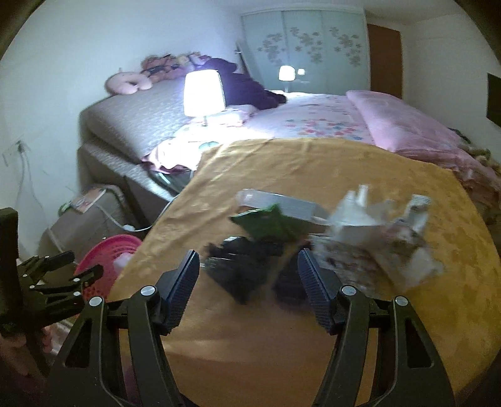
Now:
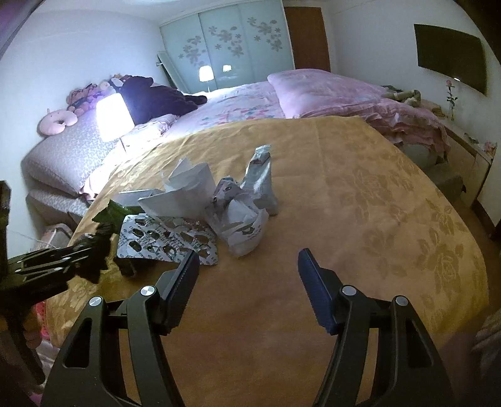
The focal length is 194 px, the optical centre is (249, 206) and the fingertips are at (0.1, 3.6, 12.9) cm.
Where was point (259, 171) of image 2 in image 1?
[416, 217]
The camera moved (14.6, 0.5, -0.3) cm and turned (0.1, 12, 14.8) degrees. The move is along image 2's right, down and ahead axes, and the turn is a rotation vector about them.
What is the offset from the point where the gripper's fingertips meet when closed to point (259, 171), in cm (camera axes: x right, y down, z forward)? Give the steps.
Same point in image 1: (416, 217)
Lens distortion: too large to triangulate
Estimated depth: about 20.2 cm
Right of the camera = (x - centre x) * depth / focal length = (259 - 249) * 20.2 / 194 = 1.0 cm
Down from the camera = (y - centre y) * depth / focal length = (171 - 206) * 20.2 / 194 = -3.6 cm
From the fingertips = (right, down, depth) - fingertips = (1.0, -3.6, 20.2) - (0.1, 3.6, 12.9) = (0.9, -7.2, 7.3) cm
Between the fingers? no
